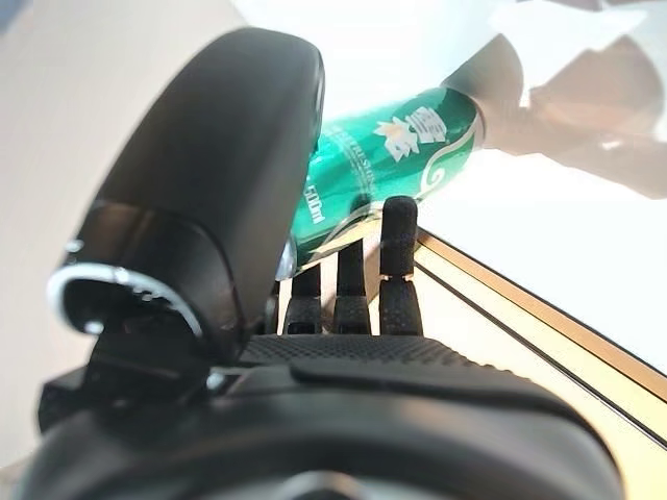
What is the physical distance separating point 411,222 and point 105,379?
12.0 centimetres

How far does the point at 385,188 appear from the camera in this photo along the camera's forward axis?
0.456 feet

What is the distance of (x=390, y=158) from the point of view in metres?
0.138

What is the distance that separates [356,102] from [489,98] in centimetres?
15.7

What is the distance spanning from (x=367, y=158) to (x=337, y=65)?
20.0 centimetres

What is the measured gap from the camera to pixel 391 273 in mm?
146

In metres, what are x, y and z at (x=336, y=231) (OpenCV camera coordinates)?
(0.011, -0.007, 0.131)

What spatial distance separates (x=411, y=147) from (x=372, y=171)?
25mm

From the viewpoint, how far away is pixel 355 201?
0.132 meters

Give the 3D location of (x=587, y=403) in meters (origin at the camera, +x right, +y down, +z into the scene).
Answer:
(0.355, 0.197, 0.399)

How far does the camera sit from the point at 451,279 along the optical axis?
1.869 ft

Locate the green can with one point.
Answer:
[387,167]

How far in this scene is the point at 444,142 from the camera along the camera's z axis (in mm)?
156

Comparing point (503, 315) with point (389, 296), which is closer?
point (389, 296)

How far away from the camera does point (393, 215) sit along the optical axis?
0.138 m

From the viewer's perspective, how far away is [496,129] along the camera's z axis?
20.2 cm
